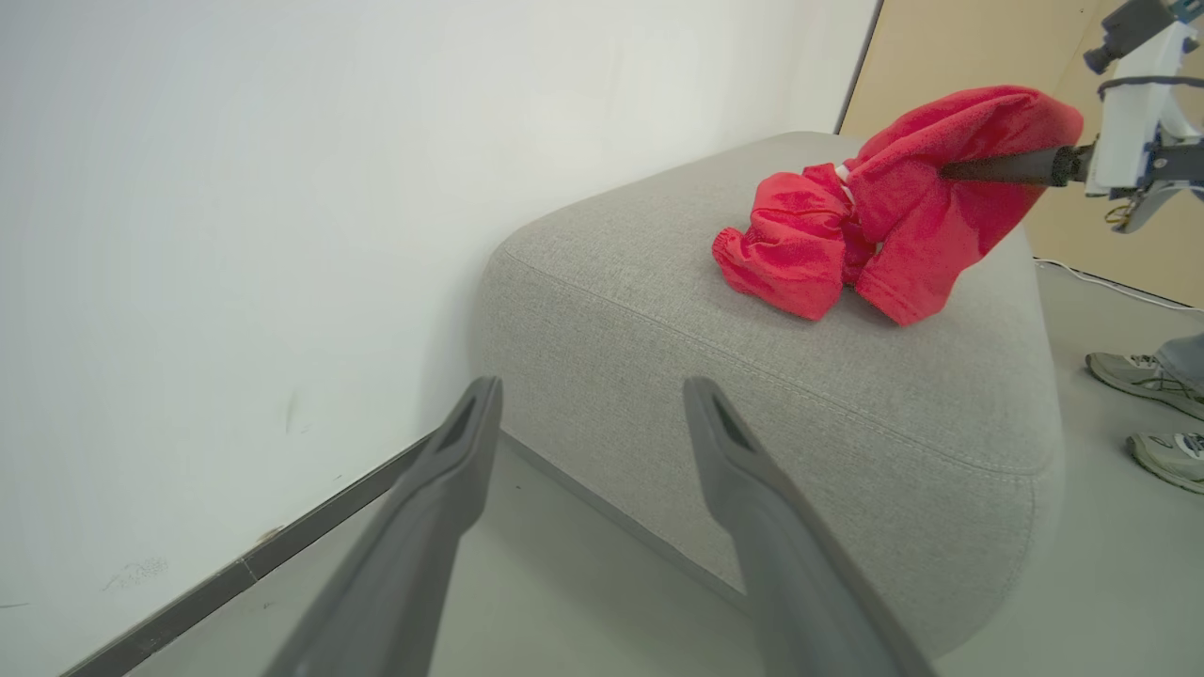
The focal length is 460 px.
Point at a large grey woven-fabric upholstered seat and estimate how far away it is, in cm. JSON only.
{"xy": [800, 394], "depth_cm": 32.3}
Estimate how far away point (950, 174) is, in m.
0.30
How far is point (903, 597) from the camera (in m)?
0.31
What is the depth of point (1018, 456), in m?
0.28
